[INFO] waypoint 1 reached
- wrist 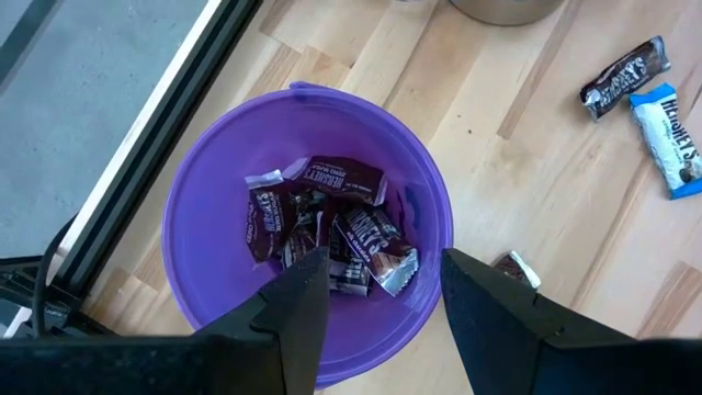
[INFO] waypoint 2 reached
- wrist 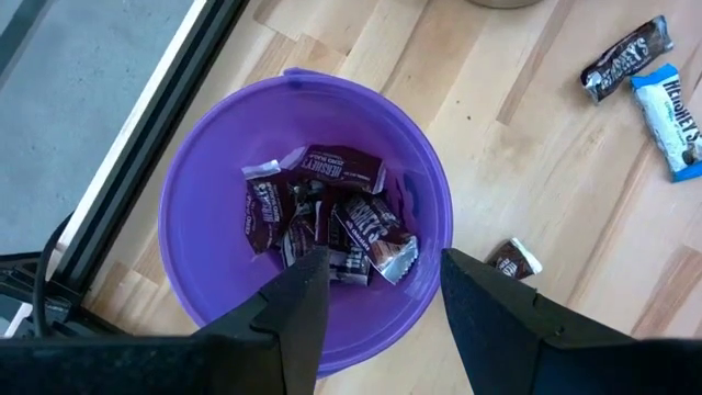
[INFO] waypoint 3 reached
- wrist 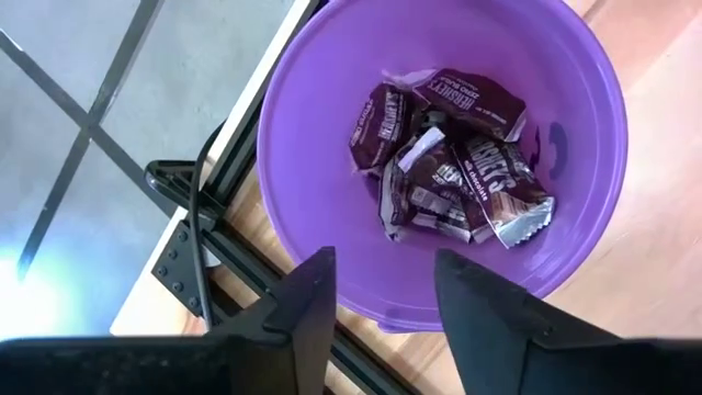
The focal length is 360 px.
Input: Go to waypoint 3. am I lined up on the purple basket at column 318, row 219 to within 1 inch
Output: no
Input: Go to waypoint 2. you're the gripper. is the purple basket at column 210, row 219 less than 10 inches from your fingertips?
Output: yes
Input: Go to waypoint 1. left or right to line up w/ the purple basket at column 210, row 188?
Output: left
